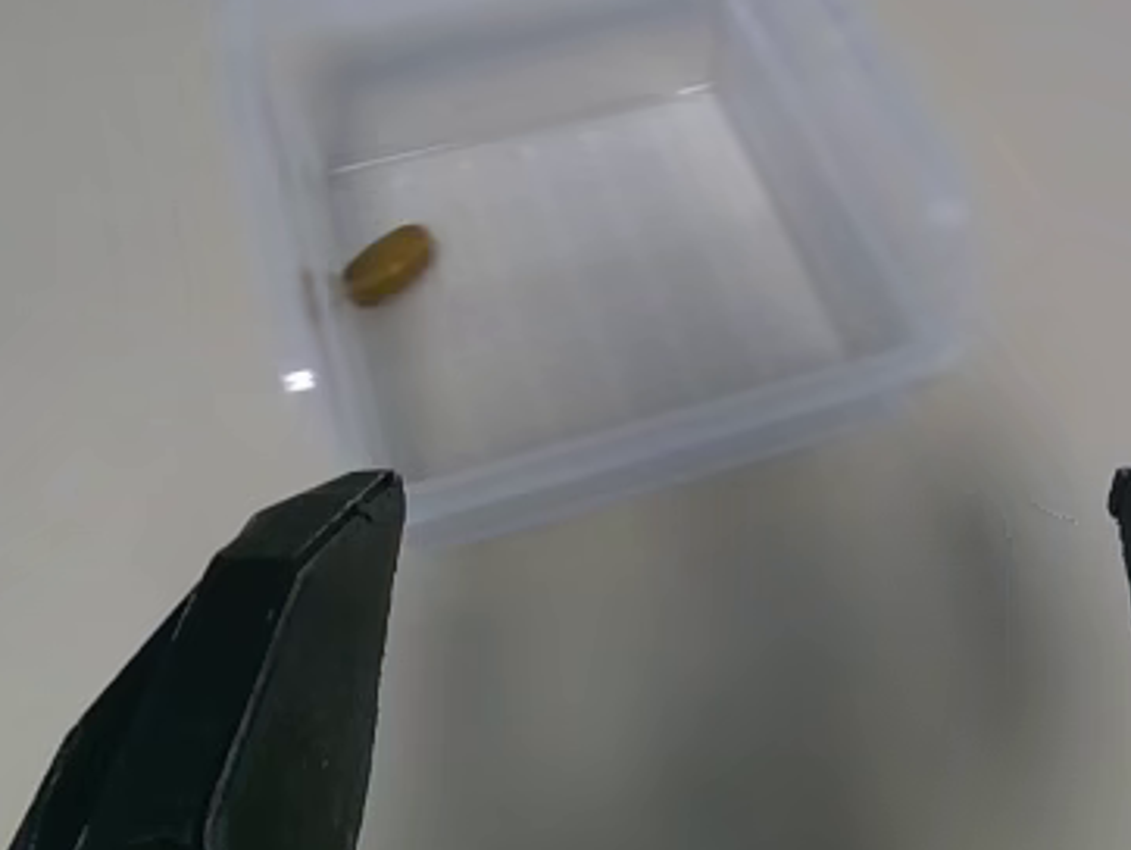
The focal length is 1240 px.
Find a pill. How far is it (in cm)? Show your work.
Pixel: (388, 264)
Endpoints: (353, 303), (425, 230)
Span in pixels = √((425 − 353)² + (303 − 230)²) = 103 px
Physical span ≈ 1.9 cm
Distance from the camera = focal length × physical span / span in pixels = 1240 × 1.9 / 103 = 22.9 cm
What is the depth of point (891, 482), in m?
0.202
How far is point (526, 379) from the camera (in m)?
0.215
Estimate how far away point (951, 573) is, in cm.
19.3
